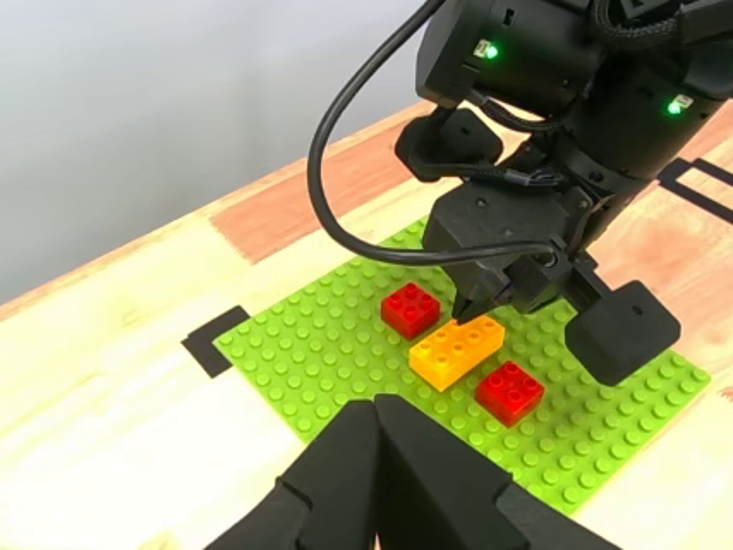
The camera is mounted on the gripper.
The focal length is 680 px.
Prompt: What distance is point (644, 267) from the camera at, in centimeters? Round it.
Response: Roughly 58 cm.

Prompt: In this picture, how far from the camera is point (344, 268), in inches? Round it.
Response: The depth is 22 in.

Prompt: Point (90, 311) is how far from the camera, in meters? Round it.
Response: 0.52 m or so.

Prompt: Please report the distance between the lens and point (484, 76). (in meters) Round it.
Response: Maybe 0.32 m.

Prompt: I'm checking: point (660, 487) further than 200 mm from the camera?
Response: Yep.

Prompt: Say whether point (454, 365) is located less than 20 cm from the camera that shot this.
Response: Nope.

